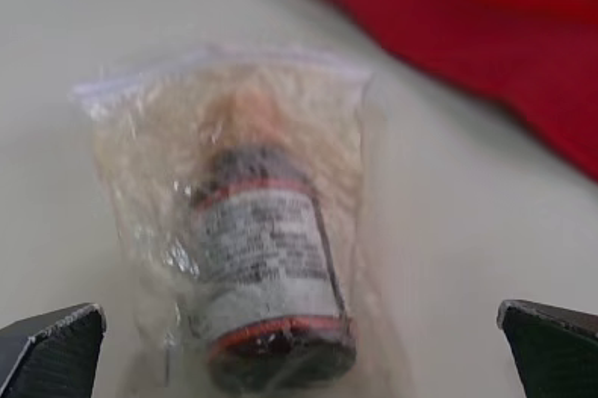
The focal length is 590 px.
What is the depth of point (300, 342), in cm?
10.1
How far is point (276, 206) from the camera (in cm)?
10.8
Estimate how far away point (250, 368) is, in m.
0.105
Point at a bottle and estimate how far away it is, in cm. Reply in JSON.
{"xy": [271, 320], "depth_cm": 10.1}
